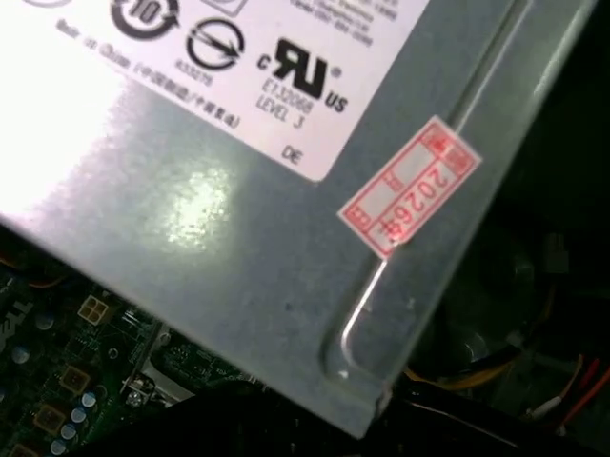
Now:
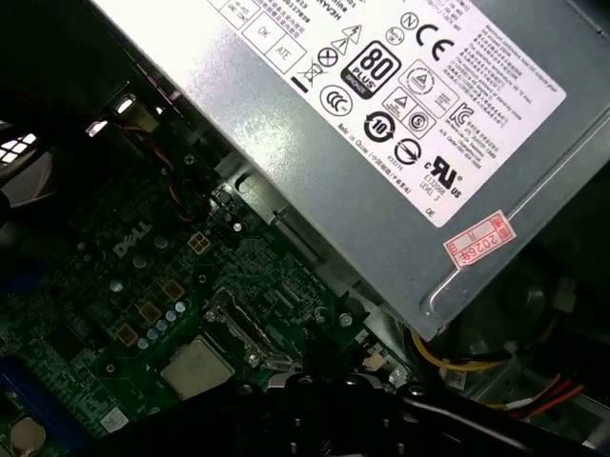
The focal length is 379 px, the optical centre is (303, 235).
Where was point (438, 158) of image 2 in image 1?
[283, 43]
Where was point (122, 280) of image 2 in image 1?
[6, 385]
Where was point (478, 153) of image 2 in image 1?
[362, 16]
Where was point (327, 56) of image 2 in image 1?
out of view
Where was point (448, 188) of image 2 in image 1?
[317, 96]
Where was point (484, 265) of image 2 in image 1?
[435, 236]
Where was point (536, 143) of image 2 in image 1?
out of view
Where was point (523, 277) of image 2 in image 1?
[502, 246]
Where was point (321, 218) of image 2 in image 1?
[58, 226]
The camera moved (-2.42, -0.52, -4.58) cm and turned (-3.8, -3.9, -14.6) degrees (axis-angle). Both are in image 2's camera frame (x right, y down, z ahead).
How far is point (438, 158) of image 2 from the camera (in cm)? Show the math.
Same point in image 1: (283, 43)
Lens distortion: small
Without the rotation = (283, 43) rotated by (3.8, 3.9, 14.6) degrees = (363, 14)
Disparity in y = 14 - 158 = -144 px
Pixels from centre = 14 - 235 = -221 px
Depth = (focal length * move down - pixels from centre * move ahead) / disparity = (379 * (-0.52) - (-221) * (-4.58)) / (-144) = (-197.08 - 1012.18) / (-144) = -1209.26 / (-144) = 8.4 cm
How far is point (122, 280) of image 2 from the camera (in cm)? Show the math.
Same point in image 1: (6, 385)
Lens distortion: small
Without the rotation = (6, 385) rotated by (3.8, 3.9, 14.6) degrees = (27, 280)
Disparity in x = 27 - 122 = -95 px
Pixels from centre = 27 - 303 = -276 px
Depth = (focal length * move right - pixels from centre * move ahead) / disparity = (379 * (-2.42) - (-276) * (-4.58)) / (-95) = (-917.18 - 1264.08) / (-95) = -2181.26 / (-95) = 23.0 cm
